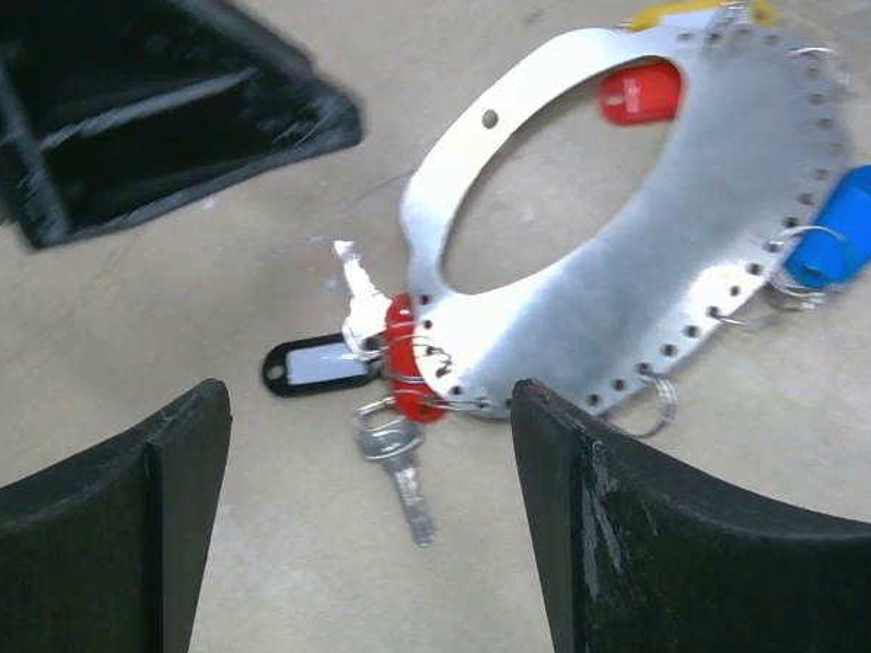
**Question:** In image coordinates where y increases downward, which object has the smaller y value: the blue tag seen at (867,207) or the red tag seen at (640,90)?
**Answer:** the red tag

**Question:** Seen from the reverse side of a transparent slide of this photo, which side of the silver key seen at (388,441) is the red tag seen at (640,90) on: right or left?
**Answer:** left

**Question:** If this photo were flipped upside down, would the red tag seen at (640,90) appear below the silver key seen at (388,441)?
**Answer:** yes

**Question:** Which thirds line would the blue tag seen at (867,207) have to cross the centre of the frame to reach: right or left?
**Answer:** left

**Question:** Would moving the gripper left in the camera's view bring it closer to the blue tag seen at (867,207)?
**Answer:** no

**Question:** If the photo were rotated 180 degrees, would the red tag seen at (640,90) be to the right or left of the silver key seen at (388,441)?
**Answer:** left

